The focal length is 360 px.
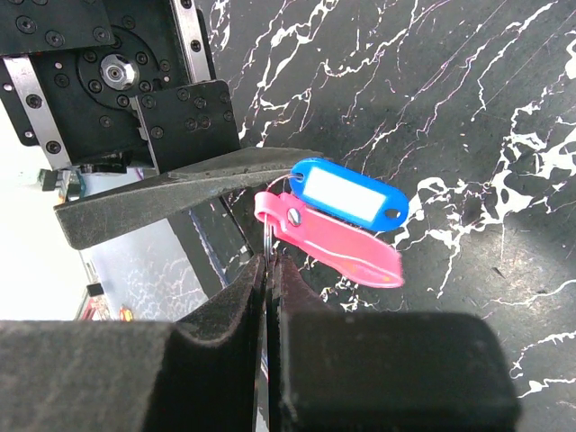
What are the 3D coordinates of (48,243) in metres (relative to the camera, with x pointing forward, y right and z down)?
(0.918, -0.630, 0.063)

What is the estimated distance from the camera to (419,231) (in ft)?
0.896

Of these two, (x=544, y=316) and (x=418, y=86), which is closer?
(x=544, y=316)

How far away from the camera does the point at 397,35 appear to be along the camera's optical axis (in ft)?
0.884

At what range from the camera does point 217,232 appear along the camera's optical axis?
464 millimetres

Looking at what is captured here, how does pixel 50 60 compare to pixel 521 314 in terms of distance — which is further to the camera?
pixel 521 314

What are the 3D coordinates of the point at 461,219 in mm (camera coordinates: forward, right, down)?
(251, 123, 0)

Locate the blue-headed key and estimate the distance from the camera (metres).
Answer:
(351,196), 0.143 metres

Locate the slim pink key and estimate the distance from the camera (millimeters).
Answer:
(333,241), 148 millimeters

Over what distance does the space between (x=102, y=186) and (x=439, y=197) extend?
68.3 cm

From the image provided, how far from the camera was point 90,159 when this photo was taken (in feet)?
0.570

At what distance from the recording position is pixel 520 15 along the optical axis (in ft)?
0.707

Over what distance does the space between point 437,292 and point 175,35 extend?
0.245 meters

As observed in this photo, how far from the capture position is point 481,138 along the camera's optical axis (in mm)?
237

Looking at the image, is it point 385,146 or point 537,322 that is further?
point 385,146

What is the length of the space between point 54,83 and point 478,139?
0.817ft

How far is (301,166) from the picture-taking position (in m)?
0.141

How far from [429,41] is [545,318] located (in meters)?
0.203

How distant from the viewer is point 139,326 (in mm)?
33
